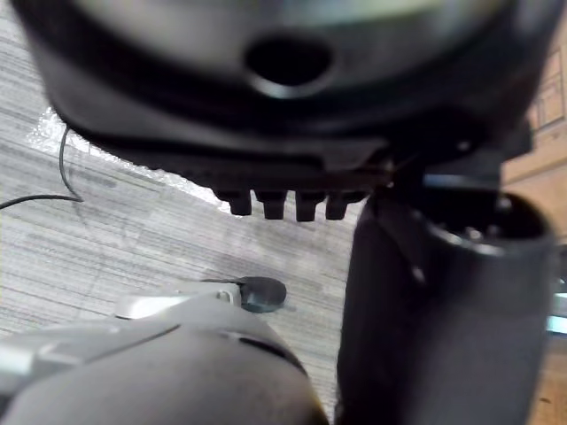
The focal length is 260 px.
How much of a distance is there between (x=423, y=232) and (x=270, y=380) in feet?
0.21

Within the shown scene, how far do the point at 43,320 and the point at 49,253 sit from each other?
12.7 centimetres

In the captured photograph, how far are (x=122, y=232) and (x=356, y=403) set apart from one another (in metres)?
0.60

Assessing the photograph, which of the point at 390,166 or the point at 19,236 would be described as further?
the point at 19,236

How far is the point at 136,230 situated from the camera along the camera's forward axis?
1.782ft

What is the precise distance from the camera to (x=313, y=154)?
0.06 m

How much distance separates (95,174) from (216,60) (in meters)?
0.64

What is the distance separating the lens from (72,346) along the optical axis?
7.3cm

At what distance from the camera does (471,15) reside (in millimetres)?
40

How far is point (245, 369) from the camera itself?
85mm

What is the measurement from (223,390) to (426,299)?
5.2 centimetres

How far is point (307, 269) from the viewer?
2.088ft

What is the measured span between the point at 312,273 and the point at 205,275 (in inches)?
9.62

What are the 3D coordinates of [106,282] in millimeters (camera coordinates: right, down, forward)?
(-373, 111, 520)

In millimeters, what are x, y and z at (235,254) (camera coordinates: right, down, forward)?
(-135, 62, 585)

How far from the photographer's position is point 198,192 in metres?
0.58

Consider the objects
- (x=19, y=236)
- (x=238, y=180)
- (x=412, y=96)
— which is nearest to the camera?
(x=412, y=96)

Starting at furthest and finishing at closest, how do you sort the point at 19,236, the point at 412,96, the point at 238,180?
the point at 19,236 → the point at 238,180 → the point at 412,96

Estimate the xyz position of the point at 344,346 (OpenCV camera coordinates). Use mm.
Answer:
(13, 33, 72)

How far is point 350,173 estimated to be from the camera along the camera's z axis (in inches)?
2.58

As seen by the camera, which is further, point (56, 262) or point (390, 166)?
point (56, 262)

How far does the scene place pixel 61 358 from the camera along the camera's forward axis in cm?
6.4

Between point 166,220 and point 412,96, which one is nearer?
point 412,96
